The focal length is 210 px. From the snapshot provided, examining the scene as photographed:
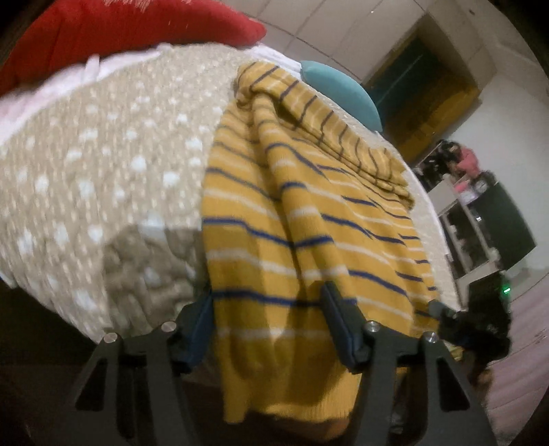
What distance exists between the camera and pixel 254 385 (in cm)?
9.6

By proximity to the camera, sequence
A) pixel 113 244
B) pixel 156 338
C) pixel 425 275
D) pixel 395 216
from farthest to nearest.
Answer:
pixel 395 216 > pixel 425 275 > pixel 113 244 > pixel 156 338

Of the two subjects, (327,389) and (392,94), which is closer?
(327,389)

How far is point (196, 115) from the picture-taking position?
19.4cm

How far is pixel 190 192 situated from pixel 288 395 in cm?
14.1

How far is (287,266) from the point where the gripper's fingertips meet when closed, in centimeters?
1.6

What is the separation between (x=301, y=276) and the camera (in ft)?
0.446

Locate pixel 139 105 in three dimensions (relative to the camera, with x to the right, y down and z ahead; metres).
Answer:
(-0.136, -0.128, 0.157)

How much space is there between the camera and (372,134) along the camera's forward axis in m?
0.673

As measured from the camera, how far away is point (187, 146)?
0.156 m

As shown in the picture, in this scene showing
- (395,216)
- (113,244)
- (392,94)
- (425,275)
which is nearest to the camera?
(113,244)

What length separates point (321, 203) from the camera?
6.62 inches

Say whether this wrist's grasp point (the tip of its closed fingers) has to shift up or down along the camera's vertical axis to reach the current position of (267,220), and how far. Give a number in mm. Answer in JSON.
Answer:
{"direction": "up", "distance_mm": 41}

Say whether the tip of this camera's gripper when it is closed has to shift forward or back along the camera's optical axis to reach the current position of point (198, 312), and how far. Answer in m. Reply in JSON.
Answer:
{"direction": "back", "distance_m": 0.043}

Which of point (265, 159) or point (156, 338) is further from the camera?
point (265, 159)

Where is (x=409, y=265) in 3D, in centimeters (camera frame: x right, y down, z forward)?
(17.4, 4.6, 22.4)

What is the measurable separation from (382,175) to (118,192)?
37.9 centimetres

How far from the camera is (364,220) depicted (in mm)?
231

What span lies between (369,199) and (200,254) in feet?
0.764

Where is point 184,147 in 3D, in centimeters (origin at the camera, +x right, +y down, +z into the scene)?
(-7.2, -6.8, 15.4)

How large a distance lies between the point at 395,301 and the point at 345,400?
0.117 meters

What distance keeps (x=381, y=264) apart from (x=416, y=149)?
310.3 centimetres

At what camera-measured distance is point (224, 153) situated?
0.557 feet

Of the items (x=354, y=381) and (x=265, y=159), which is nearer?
(x=354, y=381)

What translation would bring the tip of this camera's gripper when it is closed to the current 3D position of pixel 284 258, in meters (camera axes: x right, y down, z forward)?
(0.008, -0.016, 0.007)

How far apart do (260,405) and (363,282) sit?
0.122 m

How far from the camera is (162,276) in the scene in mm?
103
